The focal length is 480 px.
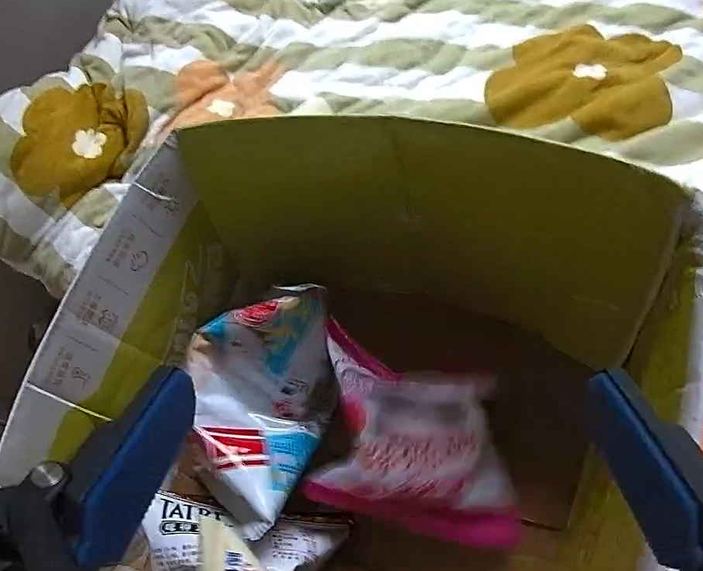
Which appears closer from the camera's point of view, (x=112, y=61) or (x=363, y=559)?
(x=363, y=559)

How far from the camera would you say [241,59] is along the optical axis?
75.4 centimetres

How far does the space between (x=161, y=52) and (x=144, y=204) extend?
0.69 metres

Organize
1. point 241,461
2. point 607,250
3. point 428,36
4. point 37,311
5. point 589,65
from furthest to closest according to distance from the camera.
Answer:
point 37,311 > point 428,36 > point 589,65 > point 241,461 > point 607,250

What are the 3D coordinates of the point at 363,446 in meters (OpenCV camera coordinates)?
(0.005, 0.068, 0.194)

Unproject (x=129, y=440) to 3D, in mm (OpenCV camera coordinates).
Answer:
(-44, 31, 84)

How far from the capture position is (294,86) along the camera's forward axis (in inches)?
27.05

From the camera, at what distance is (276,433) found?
0.662 ft

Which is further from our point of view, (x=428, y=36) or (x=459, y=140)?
(x=428, y=36)

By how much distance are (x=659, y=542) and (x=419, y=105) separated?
1.928ft

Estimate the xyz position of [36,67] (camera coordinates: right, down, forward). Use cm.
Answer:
(-68.7, -43.7, 77.4)

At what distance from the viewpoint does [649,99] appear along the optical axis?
0.47 m

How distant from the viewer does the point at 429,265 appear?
23.1cm

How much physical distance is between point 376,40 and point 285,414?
65.4 centimetres

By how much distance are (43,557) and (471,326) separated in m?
0.22

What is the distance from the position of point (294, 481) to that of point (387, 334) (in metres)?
0.09

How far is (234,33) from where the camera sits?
29.88 inches

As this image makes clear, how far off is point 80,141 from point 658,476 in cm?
85.9

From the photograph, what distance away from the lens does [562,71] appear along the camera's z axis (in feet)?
1.74

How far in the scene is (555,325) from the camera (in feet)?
0.70

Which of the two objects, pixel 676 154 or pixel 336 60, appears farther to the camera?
pixel 336 60

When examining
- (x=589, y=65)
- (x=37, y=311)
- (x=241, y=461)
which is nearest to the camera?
(x=241, y=461)

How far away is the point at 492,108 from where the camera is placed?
21.22 inches
